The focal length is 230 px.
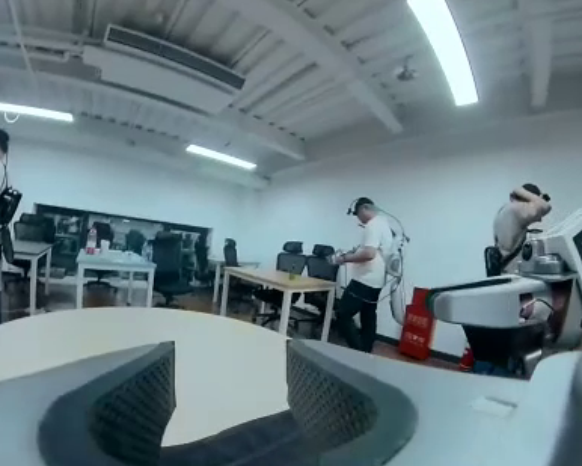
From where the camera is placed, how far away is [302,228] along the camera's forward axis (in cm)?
411.3

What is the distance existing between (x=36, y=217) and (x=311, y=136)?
4.89 meters

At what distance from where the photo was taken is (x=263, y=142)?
3468mm

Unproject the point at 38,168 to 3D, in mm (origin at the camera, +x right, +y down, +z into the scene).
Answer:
(-4148, -1159, 2271)

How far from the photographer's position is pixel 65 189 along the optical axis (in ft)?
8.76

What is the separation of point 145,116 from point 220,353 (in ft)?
12.88

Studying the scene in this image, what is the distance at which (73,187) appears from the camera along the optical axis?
9.072ft

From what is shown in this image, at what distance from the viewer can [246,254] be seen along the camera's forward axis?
16.632 ft

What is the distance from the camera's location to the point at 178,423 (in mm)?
299

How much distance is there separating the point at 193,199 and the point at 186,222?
1.667 ft

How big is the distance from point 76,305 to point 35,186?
93.14 inches

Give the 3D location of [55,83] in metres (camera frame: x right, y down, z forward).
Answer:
(-3.012, -2.111, 1.670)

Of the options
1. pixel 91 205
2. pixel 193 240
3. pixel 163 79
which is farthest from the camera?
pixel 193 240

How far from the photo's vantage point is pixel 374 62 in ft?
6.71

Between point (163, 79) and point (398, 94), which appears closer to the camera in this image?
point (163, 79)

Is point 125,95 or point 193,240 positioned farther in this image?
point 193,240

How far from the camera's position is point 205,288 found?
430.9 centimetres

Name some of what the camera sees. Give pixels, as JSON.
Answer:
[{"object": "bag", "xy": [248, 456]}]
